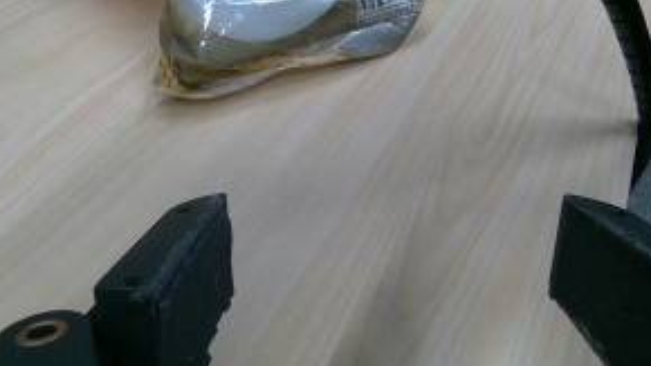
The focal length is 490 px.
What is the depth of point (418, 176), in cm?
20.7
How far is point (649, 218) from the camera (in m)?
1.055
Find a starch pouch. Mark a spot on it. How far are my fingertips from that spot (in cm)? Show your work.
Where the fingertips would meet: at (391, 227), depth ≈ 11.4 cm
Starch pouch: at (286, 1), depth ≈ 21.7 cm
Forward = object depth - fingertip depth = 21.7 - 11.4 = 10.3 cm
Right of the fingertips ≈ -3.8 cm
Down from the fingertips ≈ -9.4 cm
Distance = sqrt(forward^2 + right^2 + down^2) = sqrt(10.3^2 + (-3.8)^2 + (-9.4)^2) = 14.5 cm
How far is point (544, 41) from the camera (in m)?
0.281
